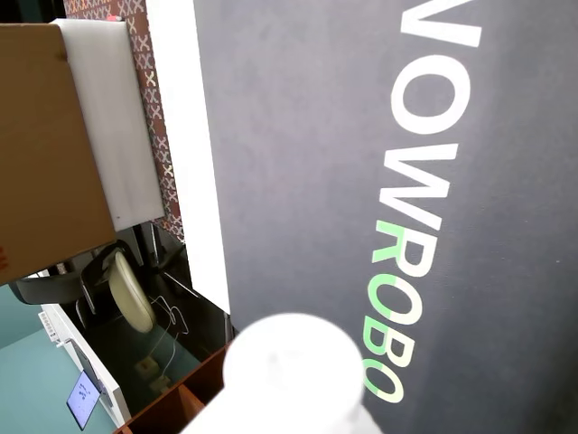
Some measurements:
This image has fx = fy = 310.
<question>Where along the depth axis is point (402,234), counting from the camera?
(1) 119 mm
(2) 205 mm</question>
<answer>(2)</answer>
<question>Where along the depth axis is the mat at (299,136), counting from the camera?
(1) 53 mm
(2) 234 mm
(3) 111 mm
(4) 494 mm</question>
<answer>(2)</answer>
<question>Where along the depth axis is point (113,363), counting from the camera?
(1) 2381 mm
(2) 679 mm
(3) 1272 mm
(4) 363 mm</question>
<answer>(1)</answer>
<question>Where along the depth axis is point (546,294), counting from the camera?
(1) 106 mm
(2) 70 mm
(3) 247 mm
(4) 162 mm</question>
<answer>(4)</answer>
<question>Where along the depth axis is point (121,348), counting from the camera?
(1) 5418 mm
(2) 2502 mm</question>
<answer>(2)</answer>
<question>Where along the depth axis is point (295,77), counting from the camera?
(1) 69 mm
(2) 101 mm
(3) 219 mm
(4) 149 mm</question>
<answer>(3)</answer>
